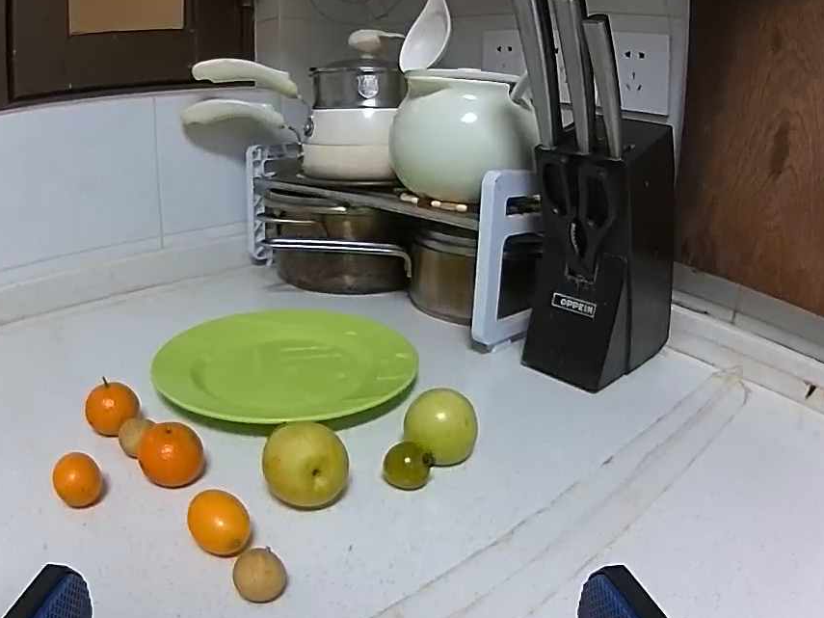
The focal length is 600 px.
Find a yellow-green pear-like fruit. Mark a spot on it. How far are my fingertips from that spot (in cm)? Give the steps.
Where the fingertips would meet: at (340, 554), depth ≈ 12.9 cm
Yellow-green pear-like fruit: at (305, 466), depth ≈ 32.4 cm
Ahead = object depth - fingertip depth = 32.4 - 12.9 = 19.5 cm
Right of the fingertips ≈ -1.8 cm
Down from the fingertips ≈ 0.5 cm
Straight-line distance = √(ahead² + right² + down²) = √(19.5² + (-1.8)² + 0.5²) = 19.6 cm
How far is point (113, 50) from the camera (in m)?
0.65
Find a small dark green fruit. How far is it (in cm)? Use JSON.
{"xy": [407, 466], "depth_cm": 35.1}
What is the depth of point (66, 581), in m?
0.10
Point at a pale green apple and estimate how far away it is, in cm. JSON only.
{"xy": [439, 425], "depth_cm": 36.7}
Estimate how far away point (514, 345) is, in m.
0.57
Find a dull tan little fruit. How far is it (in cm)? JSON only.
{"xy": [135, 436], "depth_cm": 37.8}
